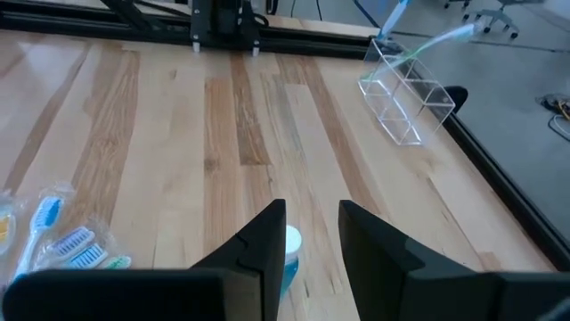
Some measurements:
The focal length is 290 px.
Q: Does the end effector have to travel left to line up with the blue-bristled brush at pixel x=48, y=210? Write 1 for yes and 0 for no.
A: 1
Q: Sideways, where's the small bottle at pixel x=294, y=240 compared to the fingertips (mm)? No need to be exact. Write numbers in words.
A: Five millimetres to the left.
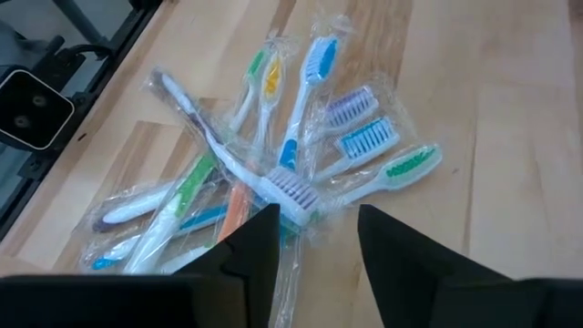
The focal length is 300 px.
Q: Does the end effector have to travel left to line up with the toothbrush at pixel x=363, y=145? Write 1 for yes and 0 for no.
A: 0
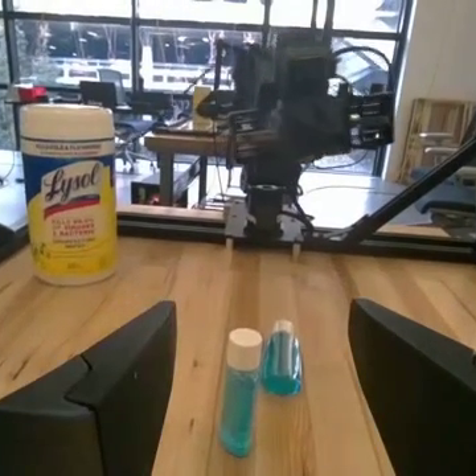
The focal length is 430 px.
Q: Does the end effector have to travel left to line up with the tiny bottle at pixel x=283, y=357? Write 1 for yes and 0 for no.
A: 0
